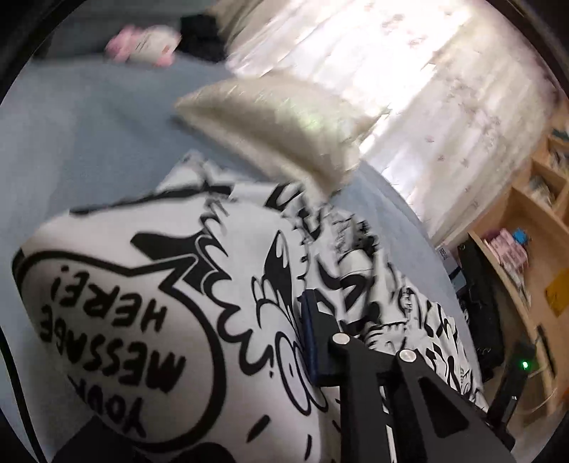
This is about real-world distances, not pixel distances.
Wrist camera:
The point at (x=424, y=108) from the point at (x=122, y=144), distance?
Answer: approx. 135.7 cm
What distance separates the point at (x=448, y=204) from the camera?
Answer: approx. 100.6 cm
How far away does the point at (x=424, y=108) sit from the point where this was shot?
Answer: approx. 86.9 cm
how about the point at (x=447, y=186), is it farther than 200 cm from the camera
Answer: no
